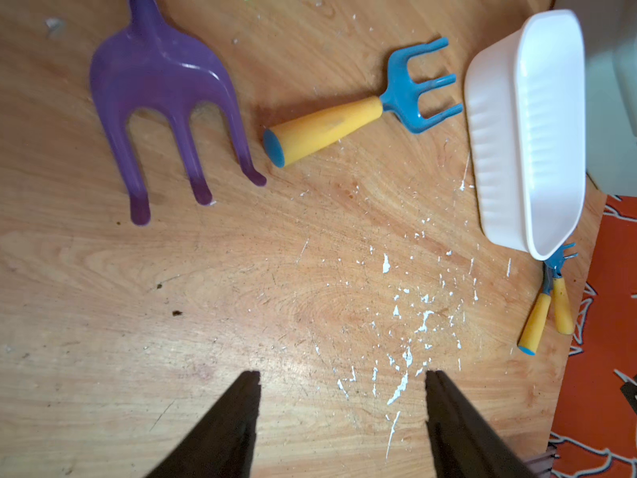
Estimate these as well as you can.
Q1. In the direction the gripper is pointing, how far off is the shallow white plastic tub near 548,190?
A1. 31.0 cm

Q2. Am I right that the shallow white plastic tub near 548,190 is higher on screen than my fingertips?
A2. yes

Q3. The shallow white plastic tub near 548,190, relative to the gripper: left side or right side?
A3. right

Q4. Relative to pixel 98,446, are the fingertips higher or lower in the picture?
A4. higher

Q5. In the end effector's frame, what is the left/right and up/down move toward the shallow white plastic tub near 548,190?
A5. right: 30.5 cm and down: 3.8 cm

